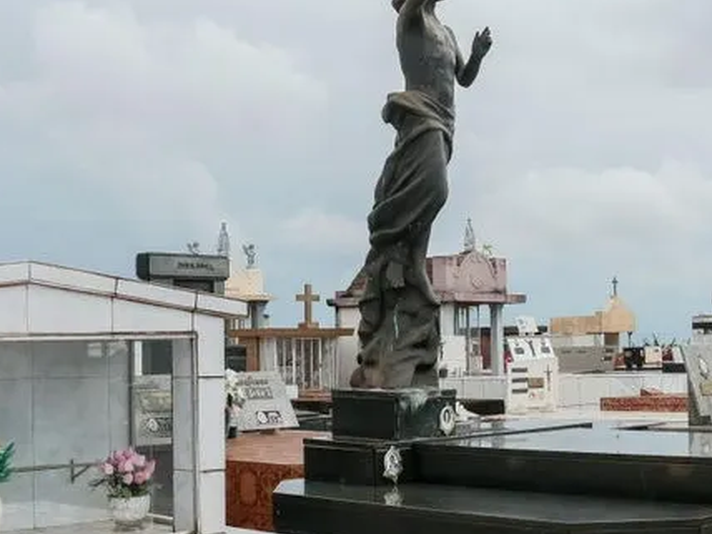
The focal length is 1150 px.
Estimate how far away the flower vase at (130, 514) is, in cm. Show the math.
Endpoints: (109, 511), (150, 511)
Physical span ≈ 23.6 cm
Span in the image = 150 − 109 = 41 px
Depth = focal length × physical span / span in the image = 1150 × 23.6 / 41 = 662.0 cm
